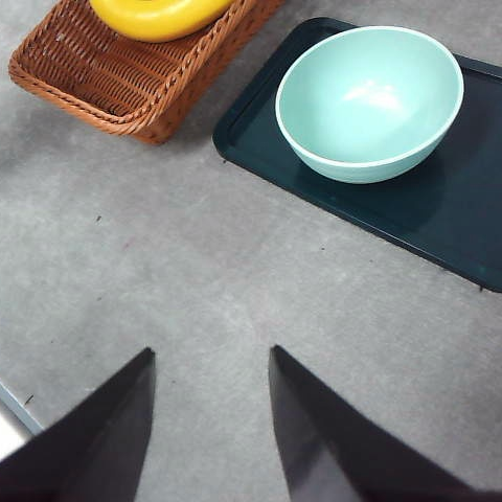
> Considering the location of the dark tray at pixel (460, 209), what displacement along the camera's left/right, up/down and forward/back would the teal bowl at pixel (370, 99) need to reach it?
45 millimetres to the right, 90 millimetres down and 48 millimetres back.
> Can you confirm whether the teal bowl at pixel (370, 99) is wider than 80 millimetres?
Yes.
